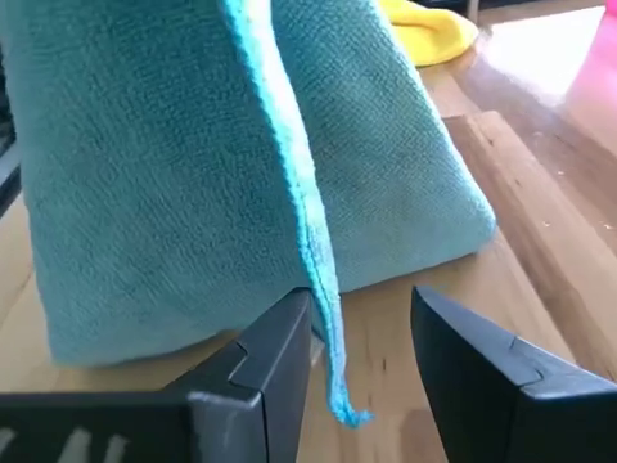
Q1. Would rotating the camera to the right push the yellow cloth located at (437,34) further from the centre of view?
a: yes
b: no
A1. b: no

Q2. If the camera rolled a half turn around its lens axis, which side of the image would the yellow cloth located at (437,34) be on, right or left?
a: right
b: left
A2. b: left

